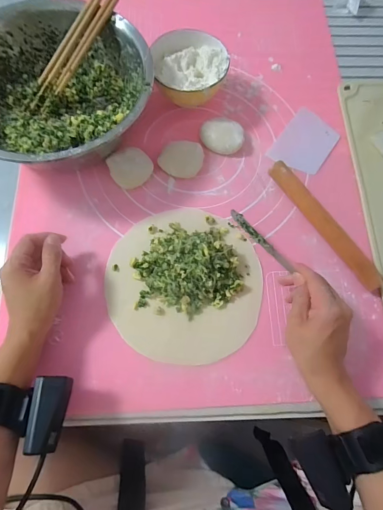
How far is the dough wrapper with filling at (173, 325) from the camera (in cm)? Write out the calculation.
Opposite edges: (104, 286), (263, 286)
Real span ~ 20.1 cm
Span in pixels = 263 - 104 = 159 px
Focal length ~ 320 px
Distance from the camera = focal length * real span / span in pixels = 320 * 20.1 / 159 = 40.5 cm
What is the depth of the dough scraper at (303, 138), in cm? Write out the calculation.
Opposite edges: (321, 119), (288, 167)
Real span ~ 9.0 cm
Span in pixels = sqrt((321 - 288)**2 + (167 - 119)**2) = 58 px
Distance from the camera = focal length * real span / span in pixels = 320 * 9.0 / 58 = 49.7 cm
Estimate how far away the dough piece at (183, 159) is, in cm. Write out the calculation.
Opposite edges: (157, 159), (204, 159)
Real span ~ 6.8 cm
Span in pixels = 204 - 157 = 47 px
Distance from the camera = focal length * real span / span in pixels = 320 * 6.8 / 47 = 46.3 cm
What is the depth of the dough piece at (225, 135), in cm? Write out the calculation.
Opposite edges: (199, 136), (244, 136)
Real span ~ 6.7 cm
Span in pixels = 244 - 199 = 45 px
Distance from the camera = focal length * real span / span in pixels = 320 * 6.7 / 45 = 47.6 cm
